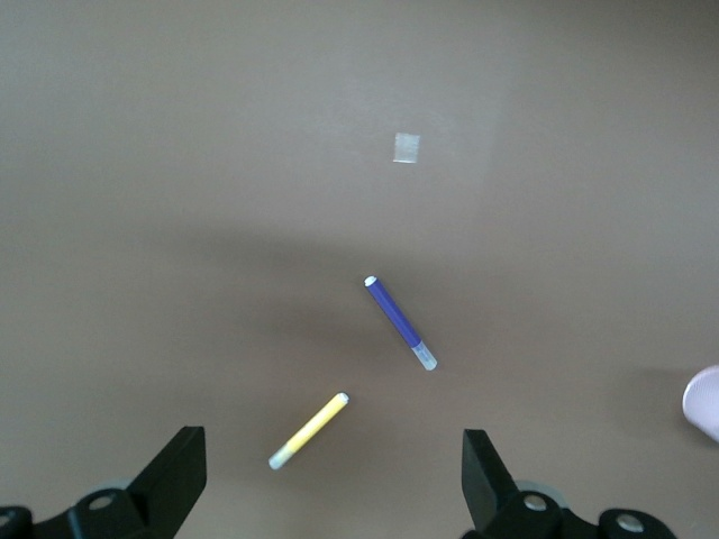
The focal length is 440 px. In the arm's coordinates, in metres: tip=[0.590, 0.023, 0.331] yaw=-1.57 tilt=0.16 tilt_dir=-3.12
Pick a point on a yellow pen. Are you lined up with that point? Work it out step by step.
Yellow pen: at (340, 399)
Spot straight below the gripper: (352, 257)
Offset right in the picture ≈ -0.018 m
Offset up in the picture ≈ -0.170 m
Picture right, in the arm's axes = (cos(yaw), sin(yaw)) = (cos(-1.57), sin(-1.57)) = (0.001, -1.000)
Picture up, in the arm's axes = (-sin(yaw), cos(yaw)) = (1.000, 0.001)
Move = offset right × picture right + offset up × picture up = -0.018 × (0.001, -1.000) + (-0.170) × (1.000, 0.001) = (-0.170, 0.018) m
Goal = tip + move = (0.590, 0.023) + (-0.170, 0.018) = (0.420, 0.041) m
Distance to move = √((-0.170)² + 0.018²) = 0.171 m
Lined up (within 0.02 m)? 0.171 ≥ 0.02, so no
